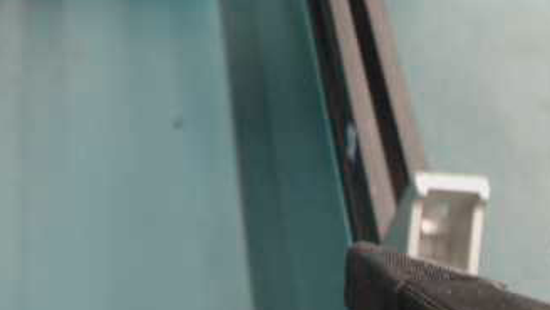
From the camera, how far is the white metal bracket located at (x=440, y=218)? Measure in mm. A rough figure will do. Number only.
268
